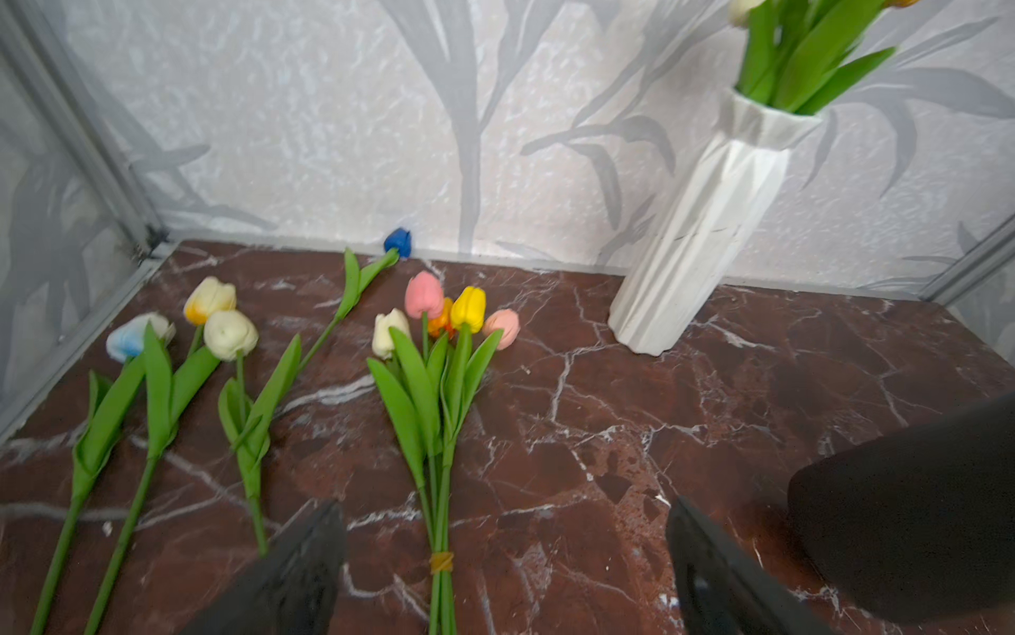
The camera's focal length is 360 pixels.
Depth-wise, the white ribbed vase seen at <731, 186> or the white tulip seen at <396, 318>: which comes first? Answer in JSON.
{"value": "white ribbed vase"}
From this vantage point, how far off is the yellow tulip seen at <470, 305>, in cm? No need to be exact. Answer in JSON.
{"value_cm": 35}
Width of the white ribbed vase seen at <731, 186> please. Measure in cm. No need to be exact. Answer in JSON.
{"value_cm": 7}
